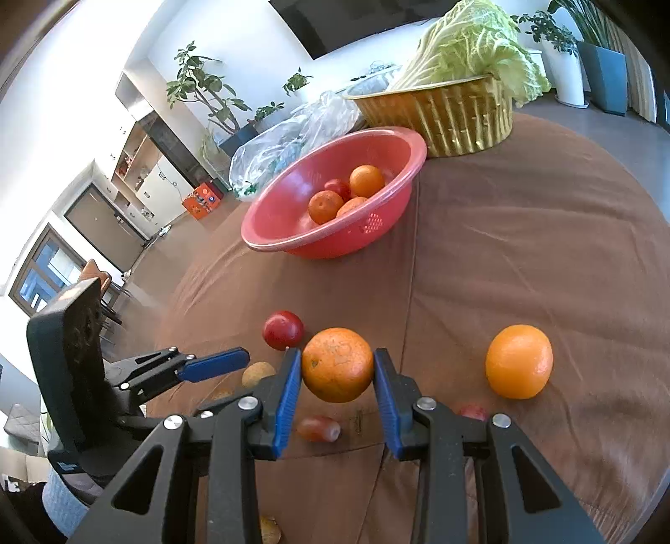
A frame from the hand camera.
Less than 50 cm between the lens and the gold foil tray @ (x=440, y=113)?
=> Yes.
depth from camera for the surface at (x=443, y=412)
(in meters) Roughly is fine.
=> Approx. 0.07 m.
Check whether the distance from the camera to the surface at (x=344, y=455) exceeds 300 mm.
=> No.
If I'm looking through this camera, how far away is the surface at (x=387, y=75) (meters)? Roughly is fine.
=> Approx. 0.31 m.
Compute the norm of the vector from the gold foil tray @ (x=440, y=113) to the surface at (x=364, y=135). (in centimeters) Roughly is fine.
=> Approx. 9 cm.
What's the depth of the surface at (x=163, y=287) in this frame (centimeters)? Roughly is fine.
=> Approx. 214 cm.
